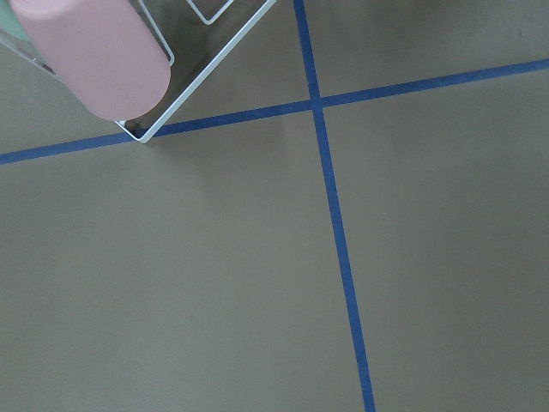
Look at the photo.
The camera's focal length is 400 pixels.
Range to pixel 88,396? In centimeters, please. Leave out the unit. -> 37.8
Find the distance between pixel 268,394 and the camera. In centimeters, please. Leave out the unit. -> 37.6
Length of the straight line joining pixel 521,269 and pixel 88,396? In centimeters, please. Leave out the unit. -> 42.7
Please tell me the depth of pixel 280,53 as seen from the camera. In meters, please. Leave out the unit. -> 0.385
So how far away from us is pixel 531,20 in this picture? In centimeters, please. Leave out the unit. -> 38.2
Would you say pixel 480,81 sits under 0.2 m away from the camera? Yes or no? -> no
